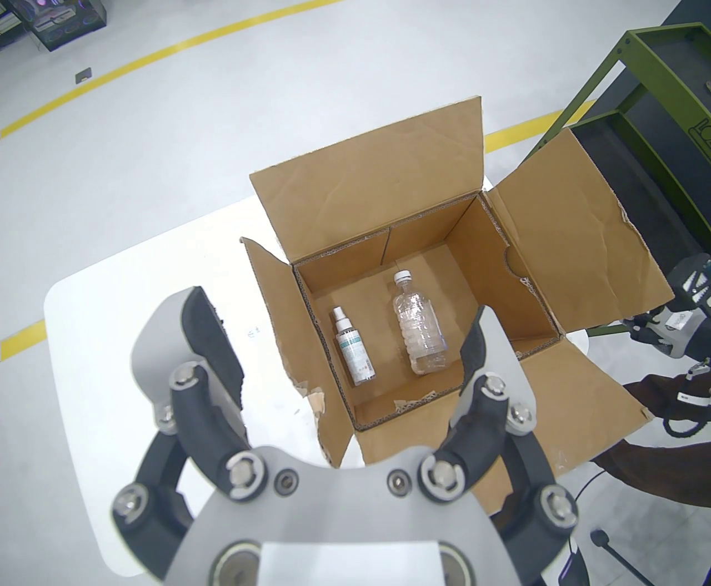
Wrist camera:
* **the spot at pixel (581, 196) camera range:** 0.3 m
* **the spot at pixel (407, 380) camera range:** 0.5 m
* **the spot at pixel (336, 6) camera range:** 1.6 m
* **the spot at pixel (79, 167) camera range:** 1.3 m
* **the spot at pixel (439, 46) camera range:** 1.5 m
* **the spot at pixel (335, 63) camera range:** 1.4 m
